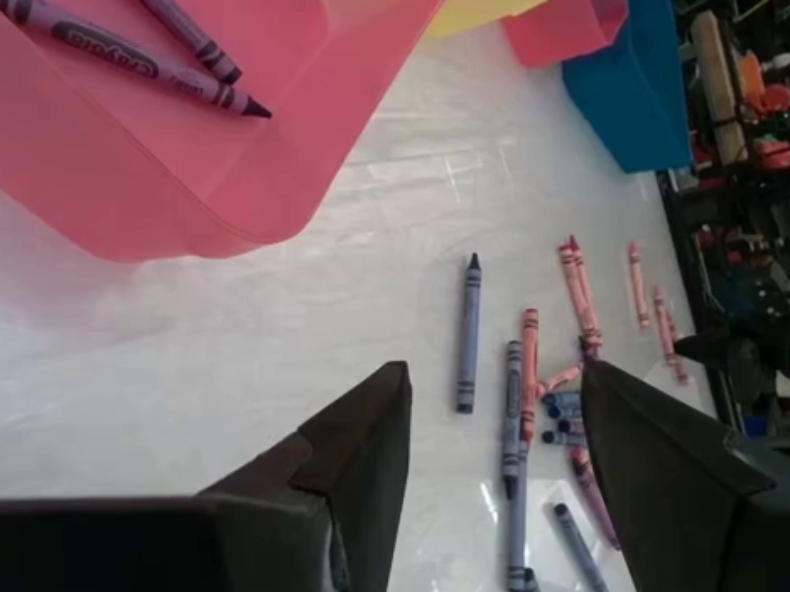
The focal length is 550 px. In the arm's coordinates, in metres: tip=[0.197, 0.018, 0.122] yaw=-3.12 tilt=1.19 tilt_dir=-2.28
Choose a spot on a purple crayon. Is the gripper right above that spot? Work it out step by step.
Purple crayon: at (32, 12)
Going straight down, the gripper lands at: (161, 436)
Error right in the image ≈ -0.068 m
Error up in the image ≈ 0.101 m
Image right, in the arm's axes = (cos(yaw), sin(yaw)) = (cos(-3.12), sin(-3.12)) = (-1.000, -0.022)
Image up, in the arm's axes = (-sin(yaw), cos(yaw)) = (0.022, -1.000)
Move = error right × image right + error up × image up = -0.068 × (-1.000, -0.022) + 0.101 × (0.022, -1.000) = (0.070, -0.100) m
New position = tip + move = (0.197, 0.018) + (0.070, -0.100) = (0.267, -0.082) m
Distance to move = √(0.070² + (-0.100)²) = 0.122 m
Lined up (within 0.02 m)? 0.122 ≥ 0.02, so no
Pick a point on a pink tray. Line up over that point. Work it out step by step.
Pink tray: at (161, 177)
Going straight down, the gripper lands at: (161, 436)
Error right in the image ≈ -0.050 m
Error up in the image ≈ 0.039 m
Image right, in the arm's axes = (cos(yaw), sin(yaw)) = (cos(-3.12), sin(-3.12)) = (-1.000, -0.022)
Image up, in the arm's axes = (-sin(yaw), cos(yaw)) = (0.022, -1.000)
Move = error right × image right + error up × image up = -0.050 × (-1.000, -0.022) + 0.039 × (0.022, -1.000) = (0.051, -0.038) m
New position = tip + move = (0.197, 0.018) + (0.051, -0.038) = (0.248, -0.020) m
Distance to move = √(0.051² + (-0.038)²) = 0.064 m
Lined up to begin with (within 0.02 m)? 0.064 ≥ 0.02, so no
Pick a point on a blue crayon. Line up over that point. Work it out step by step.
Blue crayon: at (471, 294)
Going straight down, the gripper lands at: (161, 436)
Error right in the image ≈ 0.154 m
Error up in the image ≈ 0.098 m
Image right, in the arm's axes = (cos(yaw), sin(yaw)) = (cos(-3.12), sin(-3.12)) = (-1.000, -0.022)
Image up, in the arm's axes = (-sin(yaw), cos(yaw)) = (0.022, -1.000)
Move = error right × image right + error up × image up = 0.154 × (-1.000, -0.022) + 0.098 × (0.022, -1.000) = (-0.152, -0.101) m
New position = tip + move = (0.197, 0.018) + (-0.152, -0.101) = (0.045, -0.083) m
Distance to move = √((-0.152)² + (-0.101)²) = 0.182 m
Lined up to begin with (within 0.02 m)? 0.182 ≥ 0.02, so no
